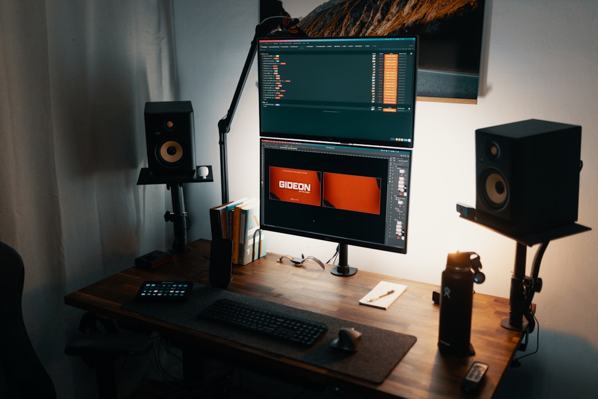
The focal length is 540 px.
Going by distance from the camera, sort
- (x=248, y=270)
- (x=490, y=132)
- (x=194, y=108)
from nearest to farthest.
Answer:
1. (x=490, y=132)
2. (x=248, y=270)
3. (x=194, y=108)

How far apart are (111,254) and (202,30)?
105 centimetres

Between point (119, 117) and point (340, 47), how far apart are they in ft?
3.29

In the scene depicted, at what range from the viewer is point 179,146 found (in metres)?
2.13

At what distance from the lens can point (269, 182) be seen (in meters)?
2.02

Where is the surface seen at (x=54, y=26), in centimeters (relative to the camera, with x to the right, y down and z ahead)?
(-89, -63, 197)

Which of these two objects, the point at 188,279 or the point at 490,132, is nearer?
the point at 490,132

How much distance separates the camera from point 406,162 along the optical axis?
1748 millimetres

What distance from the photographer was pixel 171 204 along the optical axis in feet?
8.46

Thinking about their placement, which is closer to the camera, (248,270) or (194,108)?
(248,270)

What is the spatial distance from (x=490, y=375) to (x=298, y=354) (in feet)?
1.62

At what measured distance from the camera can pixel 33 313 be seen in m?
1.99

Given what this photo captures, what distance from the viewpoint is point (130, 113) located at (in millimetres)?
2293

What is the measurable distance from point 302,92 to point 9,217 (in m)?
1.10

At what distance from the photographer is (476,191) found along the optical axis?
1555 millimetres

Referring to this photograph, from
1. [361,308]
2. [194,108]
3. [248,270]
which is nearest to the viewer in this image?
[361,308]

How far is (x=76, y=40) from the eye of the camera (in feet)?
6.72

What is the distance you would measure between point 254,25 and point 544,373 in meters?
1.73

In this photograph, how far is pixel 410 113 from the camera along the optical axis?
1.73 meters

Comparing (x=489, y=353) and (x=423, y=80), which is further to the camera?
(x=423, y=80)

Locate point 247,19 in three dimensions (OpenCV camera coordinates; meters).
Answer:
(-0.22, -0.75, 2.25)

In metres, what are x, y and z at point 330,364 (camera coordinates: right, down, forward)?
(0.08, 0.43, 1.40)

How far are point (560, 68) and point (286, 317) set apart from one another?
1.15 m
